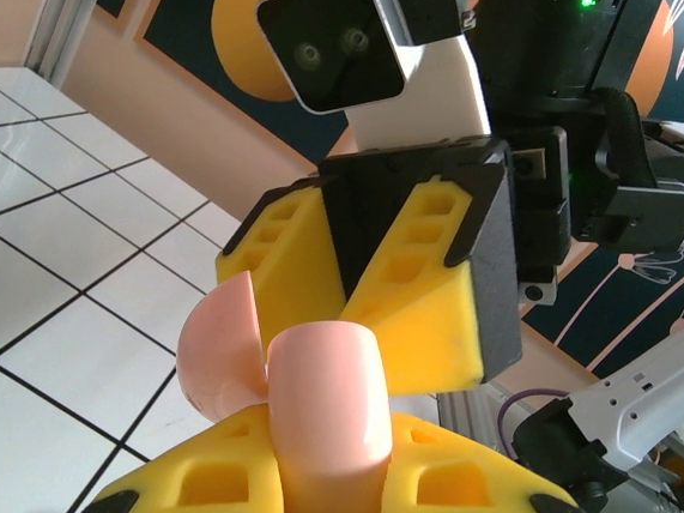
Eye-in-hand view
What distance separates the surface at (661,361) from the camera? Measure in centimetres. Roughly 40.0 centimetres.
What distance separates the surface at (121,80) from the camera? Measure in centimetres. Roughly 68.4 centimetres.
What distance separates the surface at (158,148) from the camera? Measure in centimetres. Roughly 71.0 centimetres.
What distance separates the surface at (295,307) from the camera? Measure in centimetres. Roughly 14.7 centimetres.
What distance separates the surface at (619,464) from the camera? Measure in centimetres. Roughly 40.1 centimetres.
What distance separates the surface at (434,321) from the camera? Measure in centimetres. Roughly 10.8 centimetres.
